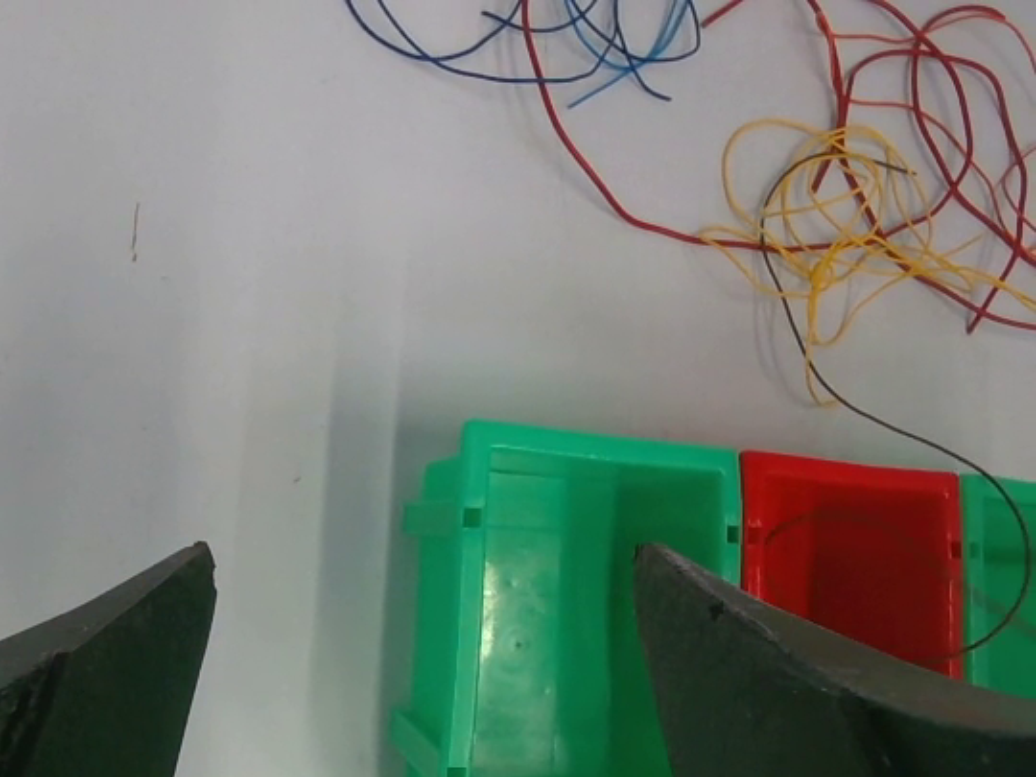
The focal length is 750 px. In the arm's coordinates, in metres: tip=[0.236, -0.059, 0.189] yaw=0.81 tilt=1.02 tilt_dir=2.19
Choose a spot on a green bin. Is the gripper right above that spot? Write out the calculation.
Green bin: pixel (526, 733)
Spot straight below the gripper: (299, 554)
Error right in the image ≈ 0.105 m
Error up in the image ≈ -0.083 m
Image right, in the arm's axes = (cos(yaw), sin(yaw)) = (cos(0.81), sin(0.81)) = (0.689, 0.724)
Image up, in the arm's axes = (-sin(yaw), cos(yaw)) = (-0.724, 0.689)
Move = error right × image right + error up × image up = 0.105 × (0.689, 0.724) + (-0.083) × (-0.724, 0.689) = (0.132, 0.019) m
New position = tip + move = (0.236, -0.059) + (0.132, 0.019) = (0.368, -0.040) m
Distance to move = √(0.132² + 0.019²) = 0.133 m
Lined up (within 0.02 m)? 0.133 ≥ 0.02, so no
